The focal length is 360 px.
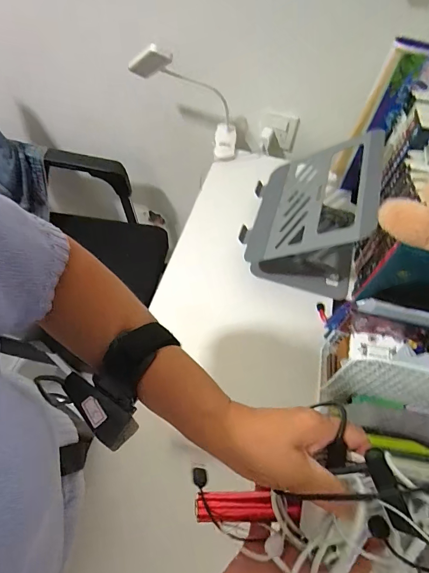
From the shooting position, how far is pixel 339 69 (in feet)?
2.548

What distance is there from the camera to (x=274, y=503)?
0.293 meters

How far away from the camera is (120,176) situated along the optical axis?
1.060 m

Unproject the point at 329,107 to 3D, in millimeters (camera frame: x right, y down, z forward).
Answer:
(261, -409, 854)

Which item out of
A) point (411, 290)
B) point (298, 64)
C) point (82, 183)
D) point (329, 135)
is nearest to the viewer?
point (411, 290)

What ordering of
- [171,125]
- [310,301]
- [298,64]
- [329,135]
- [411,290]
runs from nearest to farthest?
[411,290] → [310,301] → [298,64] → [329,135] → [171,125]

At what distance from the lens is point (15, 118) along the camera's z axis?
1108 mm

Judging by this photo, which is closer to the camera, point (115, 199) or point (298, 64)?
point (298, 64)

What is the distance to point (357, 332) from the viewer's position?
543mm

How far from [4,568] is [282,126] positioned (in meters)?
0.935

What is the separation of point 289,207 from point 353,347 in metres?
0.284

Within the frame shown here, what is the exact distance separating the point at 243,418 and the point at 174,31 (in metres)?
0.645

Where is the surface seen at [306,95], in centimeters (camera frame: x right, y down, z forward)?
(20.1, -41.9, 81.9)

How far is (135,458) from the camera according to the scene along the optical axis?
521mm

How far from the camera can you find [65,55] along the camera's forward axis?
782 mm

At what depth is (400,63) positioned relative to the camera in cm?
63.6

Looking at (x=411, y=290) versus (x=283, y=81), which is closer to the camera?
(x=411, y=290)

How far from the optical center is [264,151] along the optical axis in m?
0.911

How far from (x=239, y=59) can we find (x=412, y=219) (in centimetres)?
47.0

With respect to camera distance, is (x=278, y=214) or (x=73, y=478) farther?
(x=278, y=214)

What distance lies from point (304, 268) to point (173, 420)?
1.629 ft

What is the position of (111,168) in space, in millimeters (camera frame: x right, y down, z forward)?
(-297, -338, 1034)

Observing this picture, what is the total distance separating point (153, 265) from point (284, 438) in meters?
0.945
